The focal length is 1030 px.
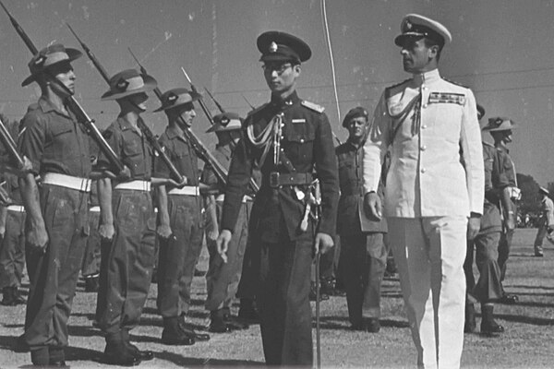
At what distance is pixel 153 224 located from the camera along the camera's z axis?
8.27 meters

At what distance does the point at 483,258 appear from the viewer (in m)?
9.19

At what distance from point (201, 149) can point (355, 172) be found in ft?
4.85

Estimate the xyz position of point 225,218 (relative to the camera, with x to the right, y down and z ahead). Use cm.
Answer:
(-30, 20, 600)

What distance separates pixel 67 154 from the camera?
6762 millimetres

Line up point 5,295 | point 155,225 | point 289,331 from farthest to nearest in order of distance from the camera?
1. point 5,295
2. point 155,225
3. point 289,331

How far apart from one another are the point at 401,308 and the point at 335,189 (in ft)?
17.5

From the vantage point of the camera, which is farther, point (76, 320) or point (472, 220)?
point (76, 320)

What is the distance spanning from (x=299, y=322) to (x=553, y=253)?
20.0 m

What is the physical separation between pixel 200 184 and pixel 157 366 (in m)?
3.14

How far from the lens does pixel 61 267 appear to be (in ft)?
22.4

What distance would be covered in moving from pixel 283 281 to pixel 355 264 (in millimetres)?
3896

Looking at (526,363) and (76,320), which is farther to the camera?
(76,320)

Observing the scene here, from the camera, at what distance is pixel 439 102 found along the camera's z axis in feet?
18.9

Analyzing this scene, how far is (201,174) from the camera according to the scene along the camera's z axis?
34.3 ft

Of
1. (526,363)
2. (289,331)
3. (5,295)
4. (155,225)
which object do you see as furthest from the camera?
(5,295)

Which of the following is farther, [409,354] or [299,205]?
[409,354]

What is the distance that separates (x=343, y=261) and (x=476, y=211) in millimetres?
4079

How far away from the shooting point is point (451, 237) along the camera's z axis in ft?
18.6

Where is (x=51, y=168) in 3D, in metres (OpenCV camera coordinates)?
(-1.47, -0.11, 6.74)

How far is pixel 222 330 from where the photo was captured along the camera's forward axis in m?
9.23

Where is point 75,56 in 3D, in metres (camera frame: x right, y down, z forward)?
(-1.37, -0.87, 7.02)

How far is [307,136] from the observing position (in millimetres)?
5949
